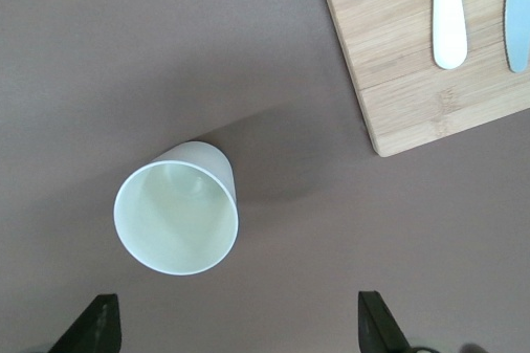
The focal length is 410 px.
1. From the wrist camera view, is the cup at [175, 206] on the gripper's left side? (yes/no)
Yes
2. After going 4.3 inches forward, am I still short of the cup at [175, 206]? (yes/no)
Yes
